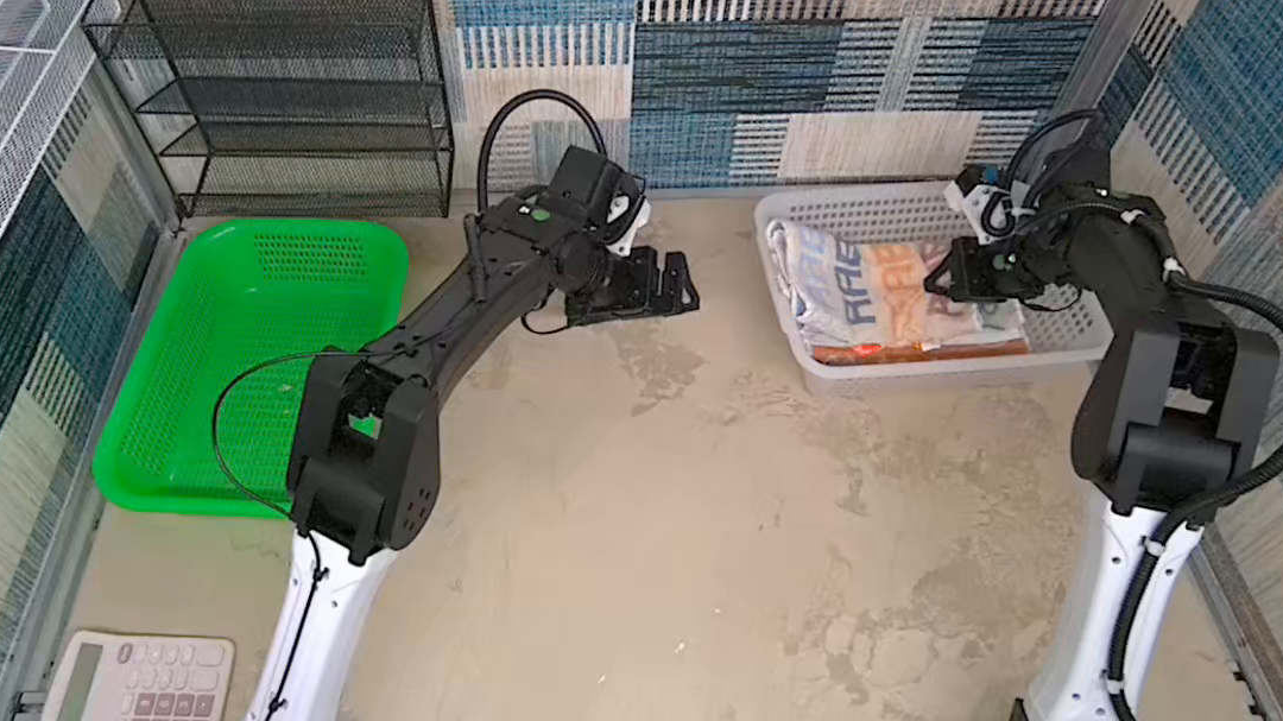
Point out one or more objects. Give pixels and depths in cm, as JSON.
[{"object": "black wire mesh shelf", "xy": [351, 113], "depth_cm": 115.6}]
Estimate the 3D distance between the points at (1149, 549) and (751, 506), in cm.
39.6
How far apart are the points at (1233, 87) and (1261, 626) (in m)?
0.528
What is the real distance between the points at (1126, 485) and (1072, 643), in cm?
12.7
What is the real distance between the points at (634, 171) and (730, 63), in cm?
20.5
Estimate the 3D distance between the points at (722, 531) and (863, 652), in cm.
17.1
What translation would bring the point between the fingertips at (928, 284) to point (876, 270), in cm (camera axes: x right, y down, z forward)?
-5.7, -1.7, 1.1
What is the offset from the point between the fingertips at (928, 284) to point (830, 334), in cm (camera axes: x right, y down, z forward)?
-12.5, 5.5, -4.5
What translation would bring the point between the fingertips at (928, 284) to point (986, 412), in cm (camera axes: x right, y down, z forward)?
5.7, 14.5, -2.1
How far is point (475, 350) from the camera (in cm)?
68.2
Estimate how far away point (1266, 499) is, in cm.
86.5
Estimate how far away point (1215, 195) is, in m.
0.922
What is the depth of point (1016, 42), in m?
1.095
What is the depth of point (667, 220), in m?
1.208
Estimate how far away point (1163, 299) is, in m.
0.640
